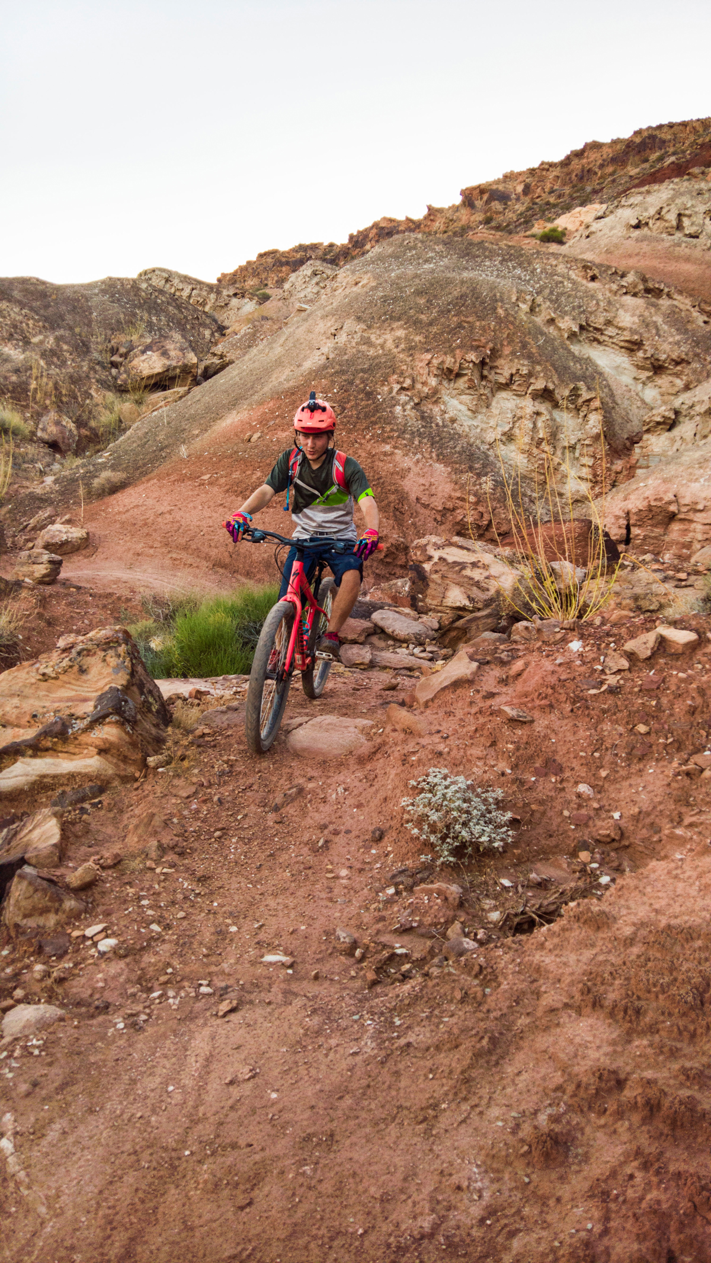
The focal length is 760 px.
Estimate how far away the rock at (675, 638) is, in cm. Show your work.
Edge pixels: (656, 629), (699, 638)
Real size ≈ 25.5 cm
Size in pixels = √((699 − 656)² + (638 − 629)²) = 44 px
Depth = focal length × real size / size in pixels = 760 × 25.5 / 44 = 440.5 cm
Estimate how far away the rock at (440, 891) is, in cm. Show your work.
Edge pixels: (415, 887), (459, 903)
Real size ≈ 19.9 cm
Size in pixels = √((459 − 415)² + (903 − 887)²) = 47 px
Depth = focal length × real size / size in pixels = 760 × 19.9 / 47 = 321.8 cm
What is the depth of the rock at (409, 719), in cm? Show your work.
Edge pixels: (386, 709), (425, 734)
Real size ≈ 28.3 cm
Size in pixels = √((425 − 386)² + (734 − 709)²) = 46 px
Depth = focal length × real size / size in pixels = 760 × 28.3 / 46 = 467.6 cm
